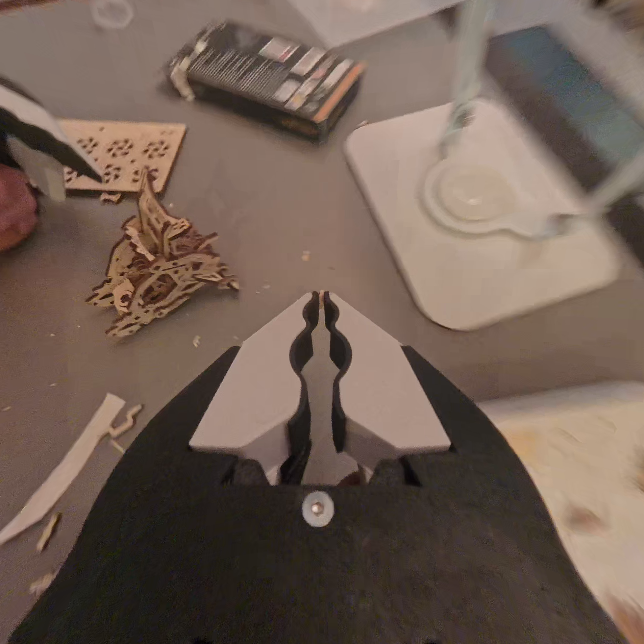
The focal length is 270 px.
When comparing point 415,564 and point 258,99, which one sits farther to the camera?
point 258,99

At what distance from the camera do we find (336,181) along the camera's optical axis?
25.8cm

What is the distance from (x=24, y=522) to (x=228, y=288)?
196mm

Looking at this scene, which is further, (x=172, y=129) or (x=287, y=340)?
(x=172, y=129)

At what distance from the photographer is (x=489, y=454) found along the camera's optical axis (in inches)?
2.47

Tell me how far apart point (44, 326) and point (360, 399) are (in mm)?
269

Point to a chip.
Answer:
(321, 301)

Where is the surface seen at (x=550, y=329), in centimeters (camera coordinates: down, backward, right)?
(0.6, -21.1, 17.7)

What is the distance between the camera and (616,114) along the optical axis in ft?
0.921

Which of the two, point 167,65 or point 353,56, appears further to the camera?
point 353,56

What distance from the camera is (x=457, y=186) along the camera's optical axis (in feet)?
0.789

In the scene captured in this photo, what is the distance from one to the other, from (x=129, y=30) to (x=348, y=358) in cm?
51.0

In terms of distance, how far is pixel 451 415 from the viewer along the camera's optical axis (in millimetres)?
72

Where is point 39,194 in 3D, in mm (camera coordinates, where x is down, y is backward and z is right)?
(-120, -256, -267)

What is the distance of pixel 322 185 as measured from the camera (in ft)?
0.843

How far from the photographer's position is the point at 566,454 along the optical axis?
160 millimetres

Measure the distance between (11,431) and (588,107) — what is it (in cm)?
58.7

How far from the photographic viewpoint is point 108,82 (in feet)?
1.004
